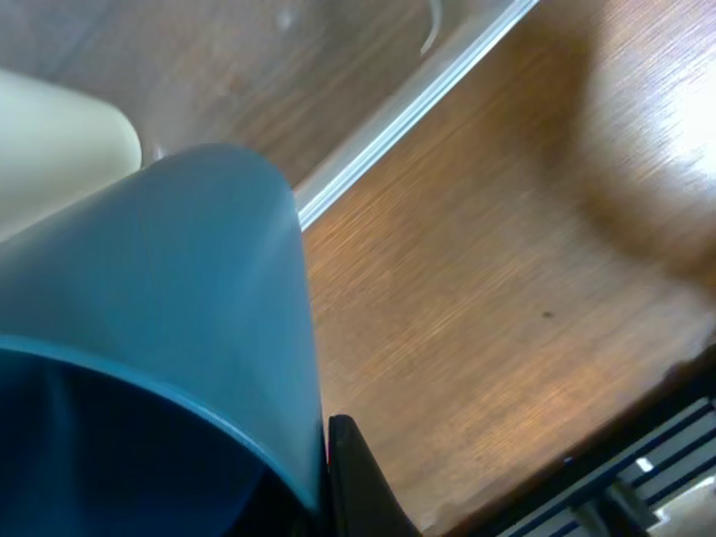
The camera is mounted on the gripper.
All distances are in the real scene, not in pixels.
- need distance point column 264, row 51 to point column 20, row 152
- 16.8 cm
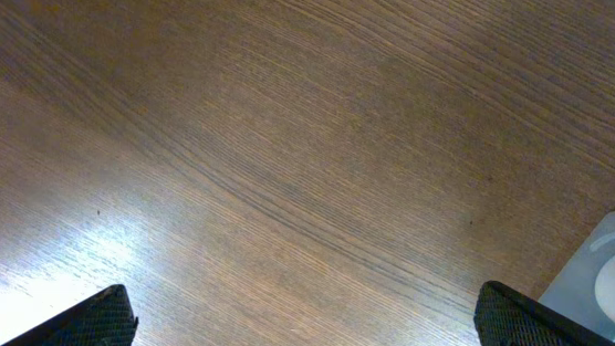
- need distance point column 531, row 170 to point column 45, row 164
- 42.9 cm
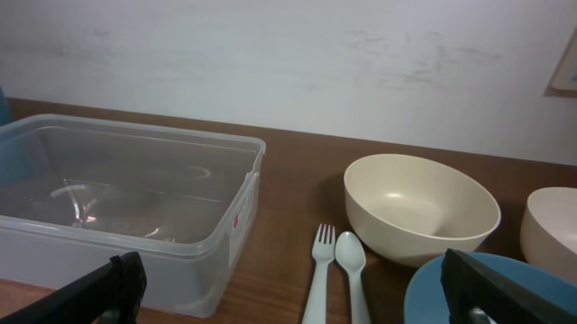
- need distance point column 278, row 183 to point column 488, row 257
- 28.4 cm
